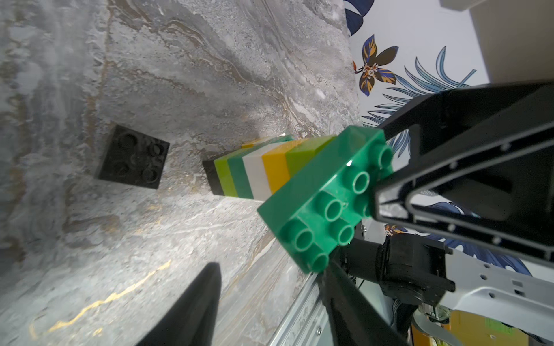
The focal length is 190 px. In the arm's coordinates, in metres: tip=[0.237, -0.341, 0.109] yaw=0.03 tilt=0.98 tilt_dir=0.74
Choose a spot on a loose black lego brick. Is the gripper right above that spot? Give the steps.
Loose black lego brick: at (131, 157)
Where the gripper would land: (183, 238)
Offset right in the picture ≈ -0.043 m
Offset up in the picture ≈ 0.057 m
Picture right, in the arm's axes = (cos(yaw), sin(yaw)) = (cos(0.03), sin(0.03)) = (1.000, 0.030)
Picture up, in the arm's axes = (-sin(yaw), cos(yaw)) = (-0.030, 1.000)
Move = offset right × picture right + offset up × picture up = -0.043 × (1.000, 0.030) + 0.057 × (-0.030, 1.000) = (-0.045, 0.056) m
Target = tip + move = (0.237, -0.341) + (-0.045, 0.056) = (0.192, -0.285) m
Length of the move = √((-0.045)² + 0.056²) = 0.072 m
Lined up (within 0.02 m)? 0.072 ≥ 0.02, so no
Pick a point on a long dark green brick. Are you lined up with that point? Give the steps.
Long dark green brick: at (326, 197)
Where the gripper would land: (183, 238)
Offset right in the picture ≈ -0.001 m
Offset up in the picture ≈ 0.036 m
Picture right, in the arm's axes = (cos(yaw), sin(yaw)) = (cos(0.03), sin(0.03)) = (1.000, 0.030)
Picture up, in the arm's axes = (-sin(yaw), cos(yaw)) = (-0.030, 1.000)
Move = offset right × picture right + offset up × picture up = -0.001 × (1.000, 0.030) + 0.036 × (-0.030, 1.000) = (-0.002, 0.036) m
Target = tip + move = (0.237, -0.341) + (-0.002, 0.036) = (0.235, -0.305) m
Length of the move = √((-0.002)² + 0.036²) = 0.036 m
Lined up (within 0.02 m)? 0.036 ≥ 0.02, so no
